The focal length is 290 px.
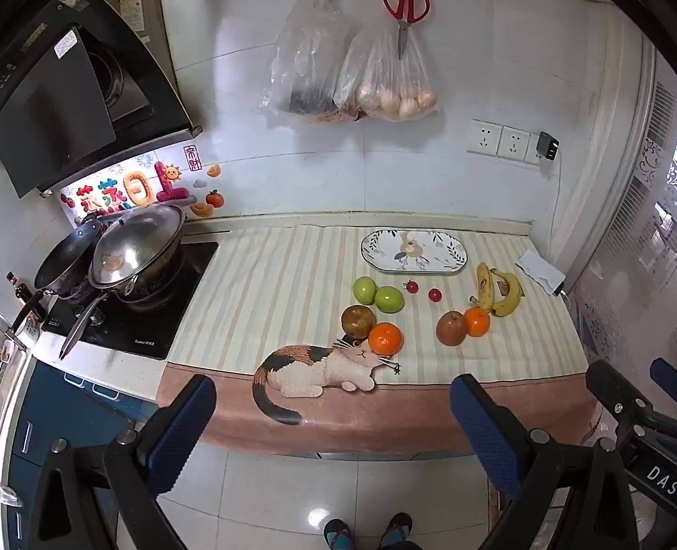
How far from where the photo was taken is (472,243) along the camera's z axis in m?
0.76

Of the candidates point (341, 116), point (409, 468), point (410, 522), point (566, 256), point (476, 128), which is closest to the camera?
point (341, 116)

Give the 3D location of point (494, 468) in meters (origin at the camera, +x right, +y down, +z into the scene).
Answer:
(0.052, 0.062, 0.067)

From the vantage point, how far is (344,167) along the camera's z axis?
70.6 cm

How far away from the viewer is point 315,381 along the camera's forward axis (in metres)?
0.50

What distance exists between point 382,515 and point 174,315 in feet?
3.54

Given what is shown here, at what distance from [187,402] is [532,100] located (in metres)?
0.84

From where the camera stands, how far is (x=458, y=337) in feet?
1.68

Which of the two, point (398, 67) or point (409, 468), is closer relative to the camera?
point (398, 67)

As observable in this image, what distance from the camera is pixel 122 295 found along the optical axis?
59.0cm

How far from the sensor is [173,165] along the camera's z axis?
69.3 cm

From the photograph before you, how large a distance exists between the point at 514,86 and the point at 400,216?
1.640 feet

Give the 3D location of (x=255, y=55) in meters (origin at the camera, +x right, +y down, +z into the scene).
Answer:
(-0.182, -0.504, 0.484)

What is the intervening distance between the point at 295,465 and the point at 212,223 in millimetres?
1011

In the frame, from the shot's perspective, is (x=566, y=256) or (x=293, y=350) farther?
(x=566, y=256)

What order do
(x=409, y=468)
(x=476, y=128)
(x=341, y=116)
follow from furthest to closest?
(x=409, y=468) > (x=476, y=128) > (x=341, y=116)

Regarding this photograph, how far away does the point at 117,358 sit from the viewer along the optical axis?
1.747 feet

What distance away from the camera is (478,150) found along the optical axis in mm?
623

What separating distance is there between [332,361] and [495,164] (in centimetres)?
65.7

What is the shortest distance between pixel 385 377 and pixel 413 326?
0.13 metres

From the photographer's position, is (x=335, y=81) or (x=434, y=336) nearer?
(x=335, y=81)

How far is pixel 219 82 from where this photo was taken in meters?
0.53

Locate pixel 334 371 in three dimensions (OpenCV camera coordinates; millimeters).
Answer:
(-7, 181, 514)
